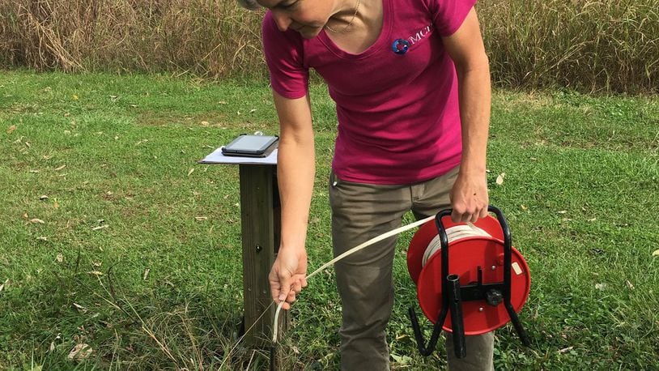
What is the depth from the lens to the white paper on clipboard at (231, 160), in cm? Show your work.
Opposite edges: (200, 159), (277, 161)
True span across the line of sight ≈ 31.3 cm
Span in the image = √((277 - 200)² + (161 - 159)²) = 77 px
Focal length ≈ 660 px
Distance = focal length × true span / span in the image = 660 × 31.3 / 77 = 268.3 cm
